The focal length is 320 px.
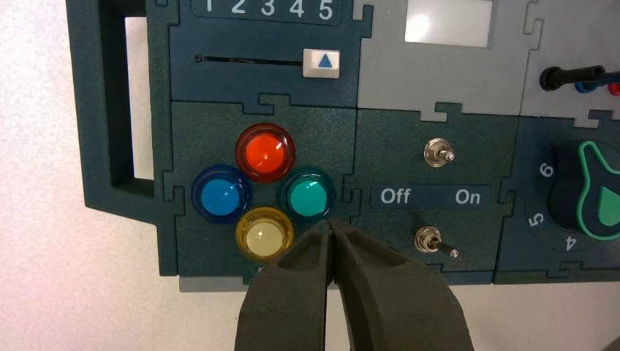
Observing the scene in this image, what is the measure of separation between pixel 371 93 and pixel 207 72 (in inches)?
3.46

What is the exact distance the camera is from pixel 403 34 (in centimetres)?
17.1

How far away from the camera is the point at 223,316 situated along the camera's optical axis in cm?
28.3

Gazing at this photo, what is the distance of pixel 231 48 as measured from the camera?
0.162 m

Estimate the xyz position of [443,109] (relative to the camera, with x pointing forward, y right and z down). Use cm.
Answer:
(18.1, 7.7, -3.9)

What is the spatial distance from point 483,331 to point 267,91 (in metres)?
0.321

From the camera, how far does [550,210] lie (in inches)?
7.81

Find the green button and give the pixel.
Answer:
[307, 198]

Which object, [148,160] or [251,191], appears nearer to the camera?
[251,191]

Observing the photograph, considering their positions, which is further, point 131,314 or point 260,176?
point 131,314

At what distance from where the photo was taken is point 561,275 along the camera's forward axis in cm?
21.1

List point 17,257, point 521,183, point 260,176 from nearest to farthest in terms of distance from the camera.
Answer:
point 260,176 < point 521,183 < point 17,257

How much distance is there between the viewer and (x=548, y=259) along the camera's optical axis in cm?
20.7

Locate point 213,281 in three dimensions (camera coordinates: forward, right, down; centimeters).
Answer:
(18.5, -5.6, 6.1)

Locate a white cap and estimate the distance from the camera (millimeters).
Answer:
(321,63), 155 millimeters

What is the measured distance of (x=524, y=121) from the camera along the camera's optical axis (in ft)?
0.616

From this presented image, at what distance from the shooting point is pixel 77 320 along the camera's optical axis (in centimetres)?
26.9

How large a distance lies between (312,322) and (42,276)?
29.6 cm

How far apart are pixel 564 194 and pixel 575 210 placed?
12 mm
